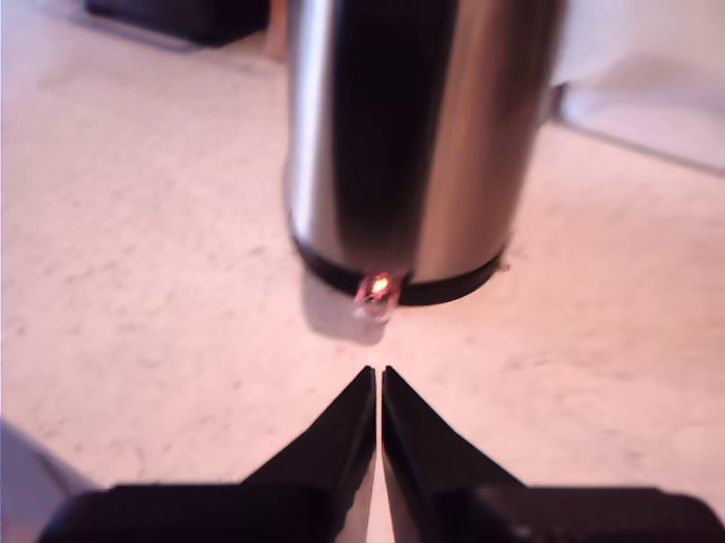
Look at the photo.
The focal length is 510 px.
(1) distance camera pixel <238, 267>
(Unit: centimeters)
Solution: ~33.7 cm
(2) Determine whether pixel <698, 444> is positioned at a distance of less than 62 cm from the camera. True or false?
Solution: true
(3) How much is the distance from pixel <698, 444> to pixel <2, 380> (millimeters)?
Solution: ~357 mm
